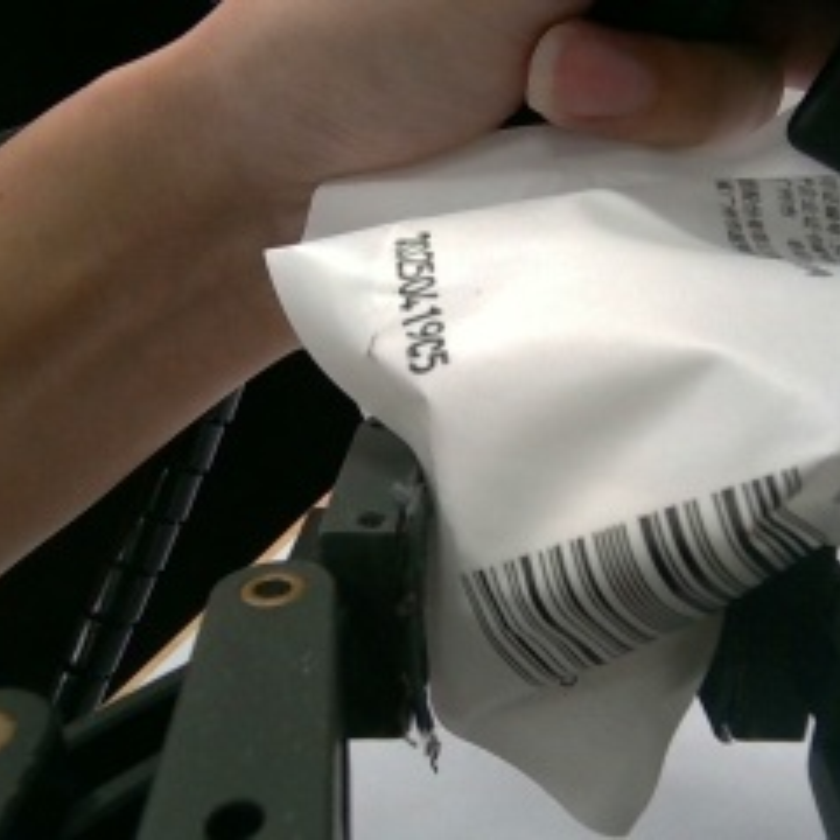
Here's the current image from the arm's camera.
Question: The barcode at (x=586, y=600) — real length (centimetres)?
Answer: 3.4

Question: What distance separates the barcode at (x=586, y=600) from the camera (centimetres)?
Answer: 7.5

